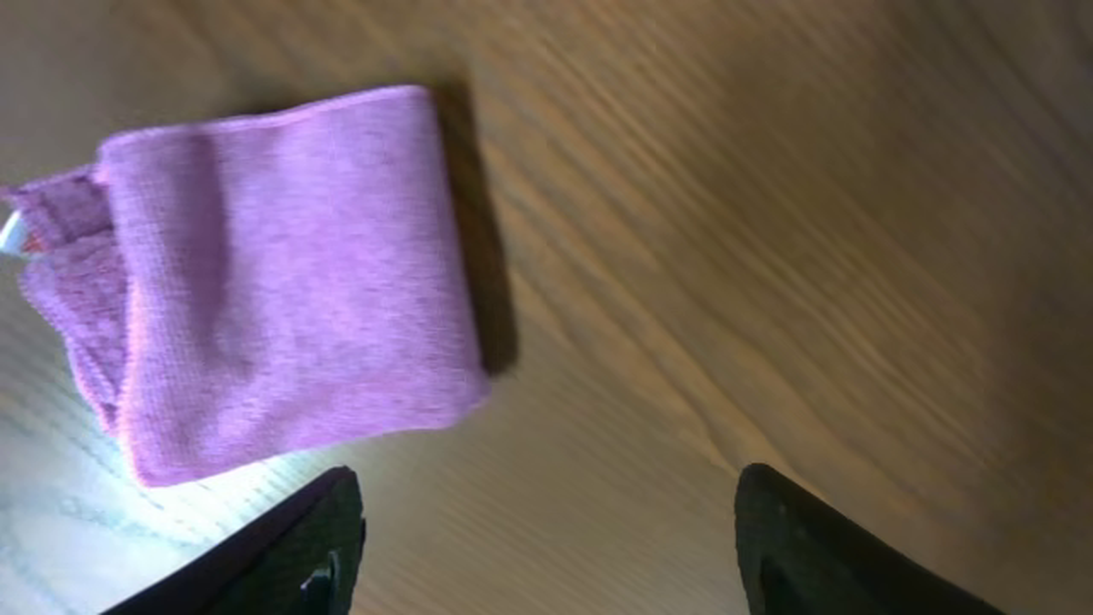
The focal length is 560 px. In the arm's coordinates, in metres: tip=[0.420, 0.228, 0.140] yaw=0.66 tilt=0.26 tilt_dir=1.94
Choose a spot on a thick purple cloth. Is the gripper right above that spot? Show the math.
Thick purple cloth: pixel (245, 282)
Going straight down, the gripper lands at: (517, 323)
Gap right in the picture ≈ -0.097 m
Gap up in the picture ≈ 0.023 m
Picture right, in the arm's axes = (cos(yaw), sin(yaw)) = (cos(0.66), sin(0.66)) = (0.790, 0.613)
Picture up, in the arm's axes = (-sin(yaw), cos(yaw)) = (-0.613, 0.790)
Move = gap right · picture right + gap up · picture up = -0.097 · (0.790, 0.613) + 0.023 · (-0.613, 0.790) = (-0.091, -0.041) m
Goal = tip + move = (0.420, 0.228) + (-0.091, -0.041) = (0.329, 0.187) m
Length of the move = √((-0.091)² + (-0.041)²) = 0.100 m
Lined up (within 0.02 m)? 0.100 ≥ 0.02, so no
